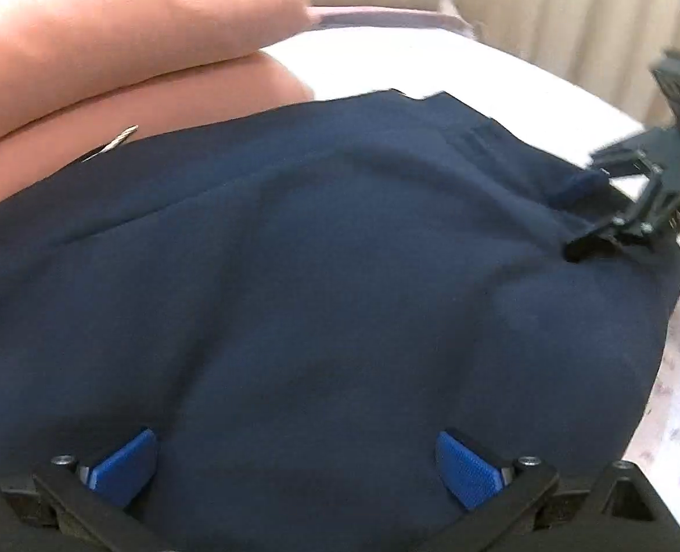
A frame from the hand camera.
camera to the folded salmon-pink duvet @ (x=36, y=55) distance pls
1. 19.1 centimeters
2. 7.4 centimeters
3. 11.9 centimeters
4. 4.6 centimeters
1.
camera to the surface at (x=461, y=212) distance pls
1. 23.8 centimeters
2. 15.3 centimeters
1.
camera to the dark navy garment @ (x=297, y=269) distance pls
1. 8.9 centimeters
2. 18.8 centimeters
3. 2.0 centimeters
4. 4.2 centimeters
2.
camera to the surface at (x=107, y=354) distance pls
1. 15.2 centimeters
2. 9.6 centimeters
1.
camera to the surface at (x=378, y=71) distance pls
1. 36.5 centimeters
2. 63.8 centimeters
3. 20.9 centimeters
2.
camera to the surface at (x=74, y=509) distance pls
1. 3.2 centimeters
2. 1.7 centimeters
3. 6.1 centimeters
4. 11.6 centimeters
3.
